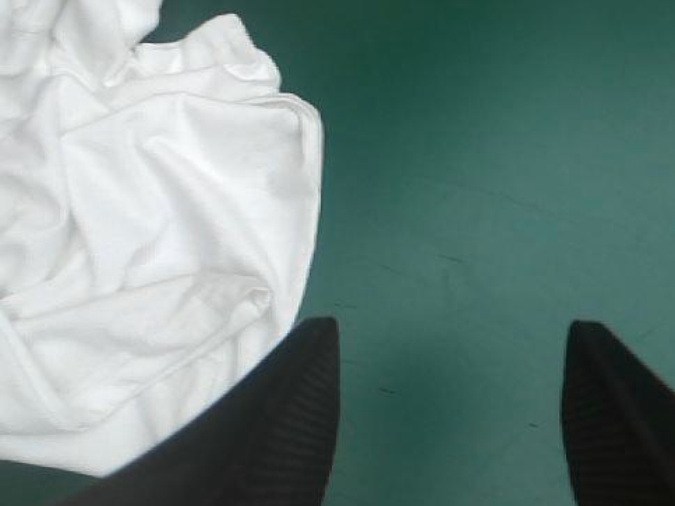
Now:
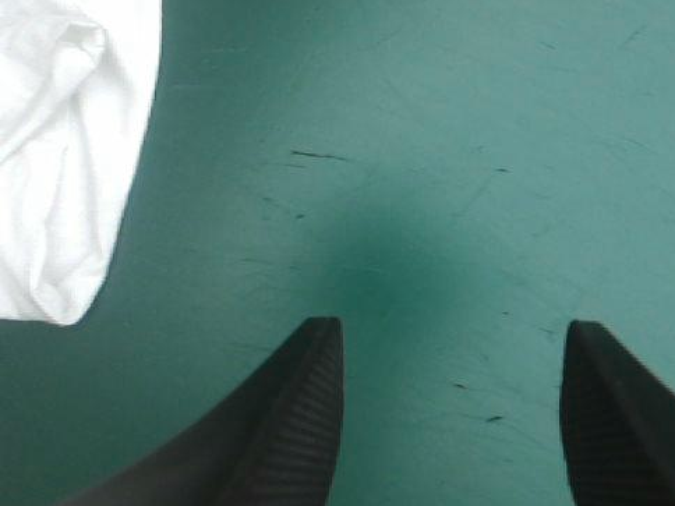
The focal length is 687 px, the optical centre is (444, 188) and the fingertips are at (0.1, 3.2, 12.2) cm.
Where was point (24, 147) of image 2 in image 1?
[194, 361]
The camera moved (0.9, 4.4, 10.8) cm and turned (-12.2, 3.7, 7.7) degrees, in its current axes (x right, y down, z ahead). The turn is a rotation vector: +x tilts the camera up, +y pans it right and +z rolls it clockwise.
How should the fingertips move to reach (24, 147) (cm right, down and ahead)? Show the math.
In image 1: (194, 361)
Lens distortion: small
Without the rotation = (194, 361) rotated by (12.2, -3.7, -7.7) degrees = (168, 248)
Shift in x = 168 − 24 = 144 px
Pixels from centre = 168 − 444 = -276 px
Depth = (focal length × move right − pixels from centre × move ahead) / shift = (687 × 0.9 − (-276) × 10.8) / 144 = (618.3 − (-2980.8)) / 144 = 3599.1 / 144 = 25.0 cm
Right of the camera ≈ -15.1 cm
Down from the camera ≈ -1.5 cm
From the fingertips = (right, down, depth) − fingertips = (-15.1, -1.5, 25.0) − (0.1, 3.2, 12.2) = (-15.2, -4.7, 12.8) cm
Would closing now pinch that exact spot? no
